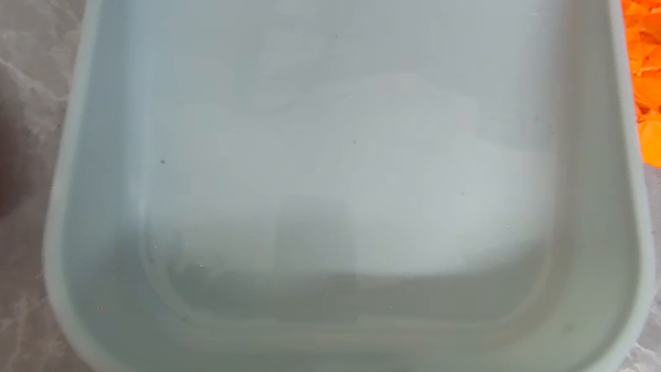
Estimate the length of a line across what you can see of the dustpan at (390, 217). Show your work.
Physical size ≈ 12.0 cm
Edges: (52, 188), (650, 241)
Size in pixels = sqrt((650 - 52)^2 + (241 - 188)^2) = 600 px
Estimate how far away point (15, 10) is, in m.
0.133
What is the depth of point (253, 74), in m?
0.112
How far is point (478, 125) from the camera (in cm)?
11.3
